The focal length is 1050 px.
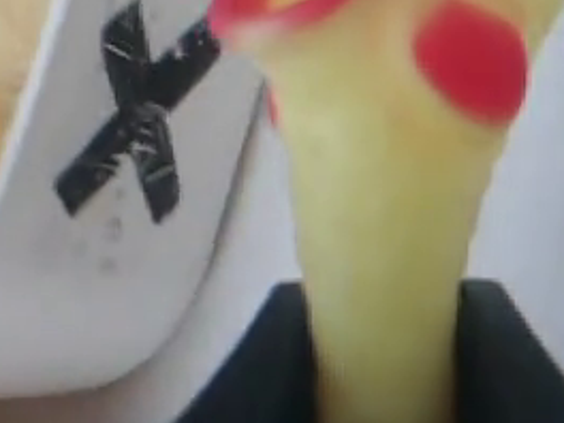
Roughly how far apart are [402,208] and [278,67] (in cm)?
1.8

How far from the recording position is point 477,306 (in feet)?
0.356

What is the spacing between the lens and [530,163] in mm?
260

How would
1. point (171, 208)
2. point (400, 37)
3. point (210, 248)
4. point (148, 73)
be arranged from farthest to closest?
point (210, 248) > point (171, 208) > point (148, 73) > point (400, 37)

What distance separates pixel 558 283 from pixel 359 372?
0.523 feet

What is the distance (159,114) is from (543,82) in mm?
97

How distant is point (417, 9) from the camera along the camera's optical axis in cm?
9.9

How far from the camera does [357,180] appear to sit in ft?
0.333

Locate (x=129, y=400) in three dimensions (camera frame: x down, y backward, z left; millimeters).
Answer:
(52, -310, 42)

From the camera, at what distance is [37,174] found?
22.9 centimetres

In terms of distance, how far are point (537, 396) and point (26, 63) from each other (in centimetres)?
19.5

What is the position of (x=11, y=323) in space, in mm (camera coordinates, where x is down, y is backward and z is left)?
(24, -242, 58)

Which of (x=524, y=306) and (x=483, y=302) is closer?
(x=483, y=302)

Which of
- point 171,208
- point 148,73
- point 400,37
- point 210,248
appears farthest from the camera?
point 210,248

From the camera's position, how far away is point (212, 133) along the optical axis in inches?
11.11

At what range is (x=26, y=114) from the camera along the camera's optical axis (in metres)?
0.221

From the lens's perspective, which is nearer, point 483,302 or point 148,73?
point 483,302

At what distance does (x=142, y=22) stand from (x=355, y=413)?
0.515ft

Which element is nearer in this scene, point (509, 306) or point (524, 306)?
point (509, 306)

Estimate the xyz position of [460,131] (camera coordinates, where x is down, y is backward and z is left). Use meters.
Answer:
(-0.008, -0.102, -0.017)

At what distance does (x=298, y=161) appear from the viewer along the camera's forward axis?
0.104 meters

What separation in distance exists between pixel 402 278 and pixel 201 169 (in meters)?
0.184

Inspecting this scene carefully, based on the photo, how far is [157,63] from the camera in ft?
0.828
